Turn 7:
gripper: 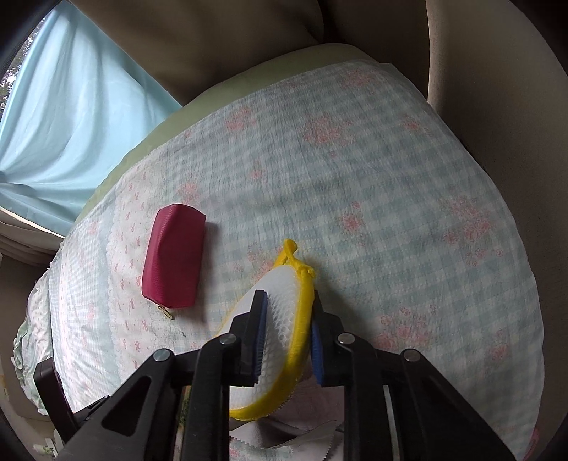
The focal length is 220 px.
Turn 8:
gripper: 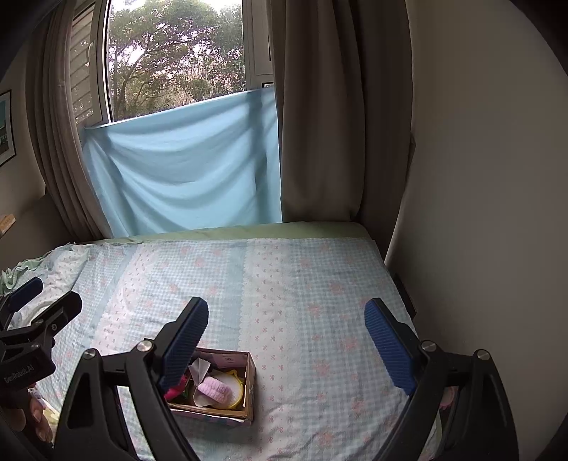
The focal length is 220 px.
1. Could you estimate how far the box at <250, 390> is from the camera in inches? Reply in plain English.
Close to 16.4 inches.
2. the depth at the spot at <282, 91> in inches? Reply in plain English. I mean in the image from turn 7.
Its depth is about 9.4 inches.
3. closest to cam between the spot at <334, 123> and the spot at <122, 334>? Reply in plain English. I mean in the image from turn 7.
It's the spot at <334, 123>.
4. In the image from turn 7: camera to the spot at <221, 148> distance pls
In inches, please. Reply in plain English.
About 9.9 inches.
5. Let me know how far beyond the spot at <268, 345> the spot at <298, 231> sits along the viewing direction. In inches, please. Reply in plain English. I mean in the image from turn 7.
About 3.3 inches.
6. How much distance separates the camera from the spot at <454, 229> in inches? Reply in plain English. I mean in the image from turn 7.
Maybe 5.1 inches.
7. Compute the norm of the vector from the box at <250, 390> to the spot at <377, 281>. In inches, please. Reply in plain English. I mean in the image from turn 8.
Looks like 21.9 inches.
